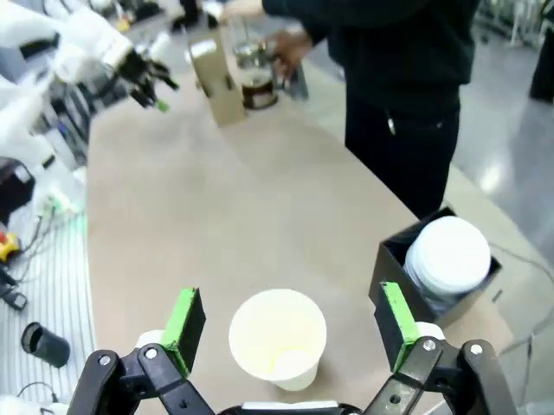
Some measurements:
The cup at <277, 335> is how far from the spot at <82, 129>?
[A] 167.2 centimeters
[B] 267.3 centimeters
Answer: B
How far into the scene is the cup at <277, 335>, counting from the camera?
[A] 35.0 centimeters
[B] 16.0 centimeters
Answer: A
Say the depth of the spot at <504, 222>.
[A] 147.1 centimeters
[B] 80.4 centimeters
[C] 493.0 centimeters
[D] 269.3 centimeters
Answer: A
